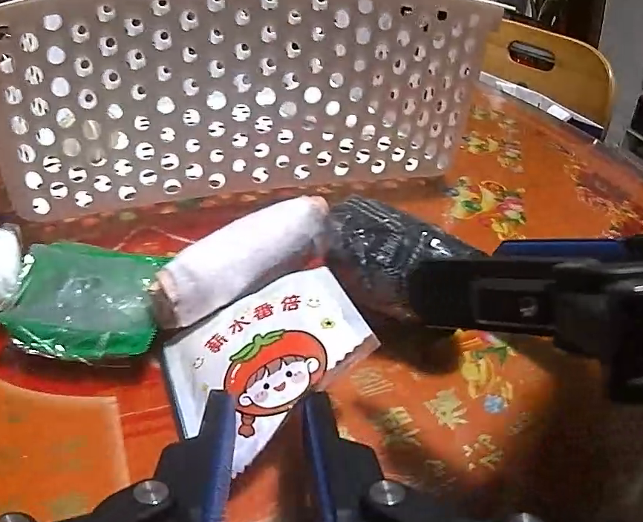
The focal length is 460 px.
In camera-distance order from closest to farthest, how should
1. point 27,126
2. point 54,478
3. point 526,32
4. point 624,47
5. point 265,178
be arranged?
point 54,478 → point 27,126 → point 265,178 → point 526,32 → point 624,47

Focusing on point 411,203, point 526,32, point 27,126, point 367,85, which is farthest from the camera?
point 526,32

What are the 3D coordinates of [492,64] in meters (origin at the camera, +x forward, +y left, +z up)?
(0.810, -0.350, 0.392)

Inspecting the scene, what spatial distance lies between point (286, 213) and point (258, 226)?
0.045 ft

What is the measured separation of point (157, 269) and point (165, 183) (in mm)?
74

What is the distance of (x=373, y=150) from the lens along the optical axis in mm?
249

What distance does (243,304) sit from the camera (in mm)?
152

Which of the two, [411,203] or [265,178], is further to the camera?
[411,203]

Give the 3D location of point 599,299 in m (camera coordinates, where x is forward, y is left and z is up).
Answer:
(0.076, -0.054, -0.006)

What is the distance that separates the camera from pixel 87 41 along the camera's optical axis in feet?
0.513

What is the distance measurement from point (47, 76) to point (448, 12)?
195 millimetres

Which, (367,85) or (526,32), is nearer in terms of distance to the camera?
(367,85)

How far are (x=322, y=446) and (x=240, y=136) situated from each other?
0.166 m

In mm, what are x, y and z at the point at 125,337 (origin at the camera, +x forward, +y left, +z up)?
(140, 65, -25)

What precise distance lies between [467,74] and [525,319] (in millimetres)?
184

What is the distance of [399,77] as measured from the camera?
0.222 metres

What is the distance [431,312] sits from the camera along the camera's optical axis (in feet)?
0.422

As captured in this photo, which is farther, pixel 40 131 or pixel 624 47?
pixel 624 47

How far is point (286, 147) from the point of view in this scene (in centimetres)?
22.8

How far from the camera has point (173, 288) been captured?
0.467 feet

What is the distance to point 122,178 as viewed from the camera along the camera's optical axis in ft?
0.674

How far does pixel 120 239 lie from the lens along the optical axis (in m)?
0.214

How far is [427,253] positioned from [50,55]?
0.171 m
